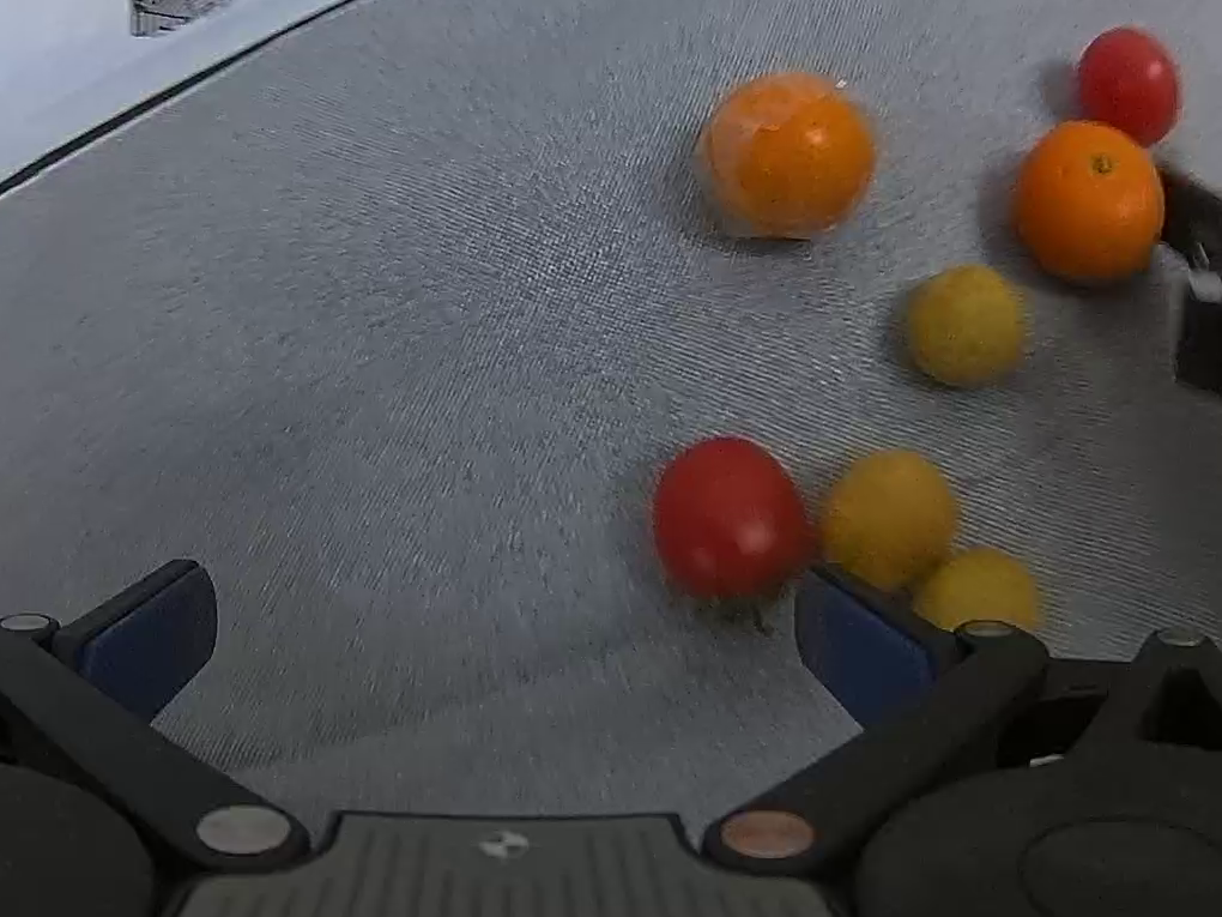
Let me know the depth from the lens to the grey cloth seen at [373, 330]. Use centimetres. 21.0 centimetres
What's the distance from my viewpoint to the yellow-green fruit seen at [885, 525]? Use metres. 0.152 metres
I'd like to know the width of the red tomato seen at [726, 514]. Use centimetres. 2.8 centimetres
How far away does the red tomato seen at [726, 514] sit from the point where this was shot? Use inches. 6.2 inches
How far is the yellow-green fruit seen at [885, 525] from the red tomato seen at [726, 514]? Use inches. 1.2 inches
